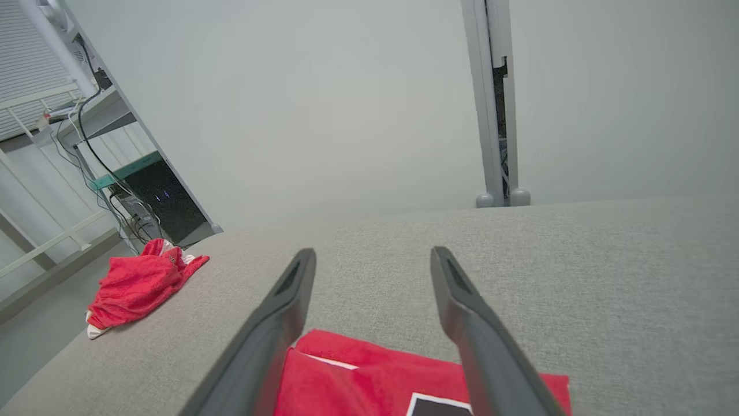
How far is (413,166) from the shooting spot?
650 millimetres

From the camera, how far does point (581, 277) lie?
230 mm

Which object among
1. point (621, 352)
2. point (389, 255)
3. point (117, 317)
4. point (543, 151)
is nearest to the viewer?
point (621, 352)

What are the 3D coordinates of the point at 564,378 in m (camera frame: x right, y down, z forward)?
(0.116, 0.088, 0.164)

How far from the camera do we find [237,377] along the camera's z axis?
62mm

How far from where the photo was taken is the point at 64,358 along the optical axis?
0.394 meters

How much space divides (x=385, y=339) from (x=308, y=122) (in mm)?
591

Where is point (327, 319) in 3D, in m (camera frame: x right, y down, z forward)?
(-0.039, 0.085, 0.272)

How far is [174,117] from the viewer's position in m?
0.823

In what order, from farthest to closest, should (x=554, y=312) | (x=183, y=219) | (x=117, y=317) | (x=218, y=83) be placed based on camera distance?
(x=183, y=219) → (x=218, y=83) → (x=117, y=317) → (x=554, y=312)

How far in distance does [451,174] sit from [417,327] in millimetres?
470

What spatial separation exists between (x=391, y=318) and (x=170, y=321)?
30.6cm

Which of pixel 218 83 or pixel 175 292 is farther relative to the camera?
pixel 218 83

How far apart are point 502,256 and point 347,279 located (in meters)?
0.162

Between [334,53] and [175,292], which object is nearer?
[175,292]

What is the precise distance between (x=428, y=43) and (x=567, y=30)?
0.220 metres

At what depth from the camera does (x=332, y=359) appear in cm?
21.8

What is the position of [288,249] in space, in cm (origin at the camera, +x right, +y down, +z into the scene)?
(-12.2, 2.8, 43.2)

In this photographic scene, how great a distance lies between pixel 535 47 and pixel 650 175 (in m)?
0.312

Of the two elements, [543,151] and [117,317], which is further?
[543,151]

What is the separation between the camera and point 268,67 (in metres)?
0.637

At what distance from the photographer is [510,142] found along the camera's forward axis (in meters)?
0.560

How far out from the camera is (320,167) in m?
0.745
